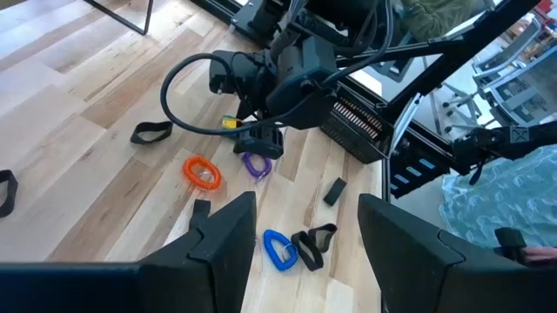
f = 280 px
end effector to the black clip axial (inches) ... 9.2
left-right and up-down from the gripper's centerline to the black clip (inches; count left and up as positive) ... -1.4, -7.5
